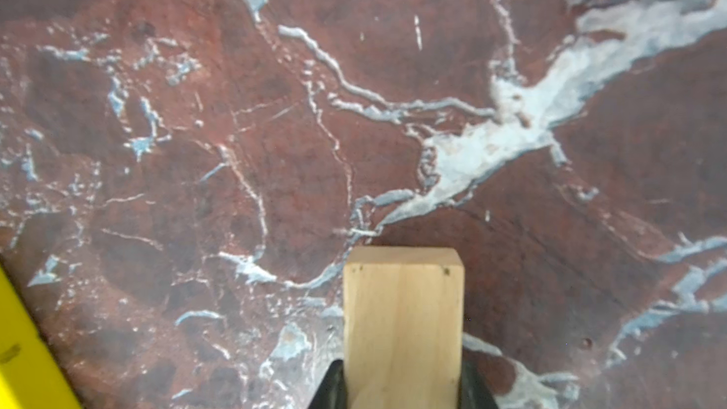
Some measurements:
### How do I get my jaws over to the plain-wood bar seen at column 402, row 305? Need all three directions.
right 0 mm, up 27 mm and back 2 mm

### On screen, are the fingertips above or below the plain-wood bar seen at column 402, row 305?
below

